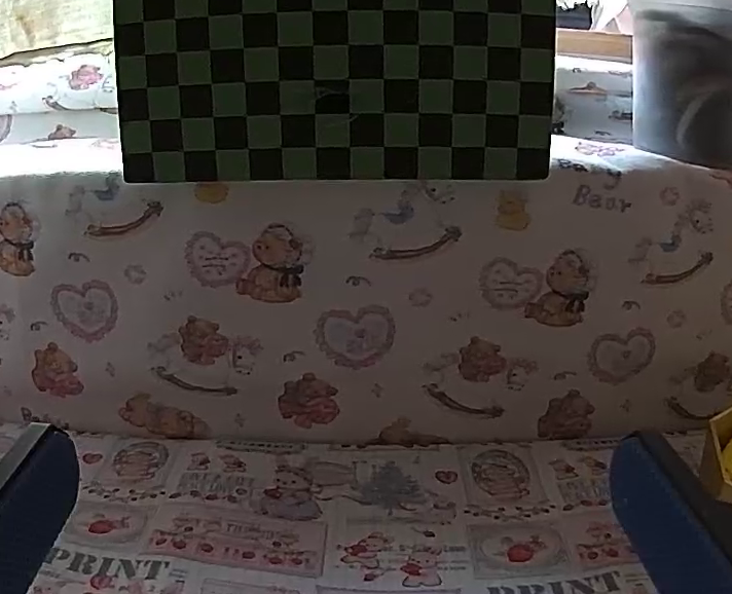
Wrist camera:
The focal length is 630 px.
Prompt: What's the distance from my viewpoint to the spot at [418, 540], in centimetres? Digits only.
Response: 24.9

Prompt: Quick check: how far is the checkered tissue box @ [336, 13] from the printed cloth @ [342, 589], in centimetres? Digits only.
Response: 21.5

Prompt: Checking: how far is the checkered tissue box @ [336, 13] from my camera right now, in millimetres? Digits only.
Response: 216

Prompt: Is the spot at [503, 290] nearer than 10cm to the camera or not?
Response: no

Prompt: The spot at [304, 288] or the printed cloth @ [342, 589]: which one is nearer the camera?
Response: printed cloth @ [342, 589]

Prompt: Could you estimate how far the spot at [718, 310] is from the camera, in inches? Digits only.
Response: 11.4

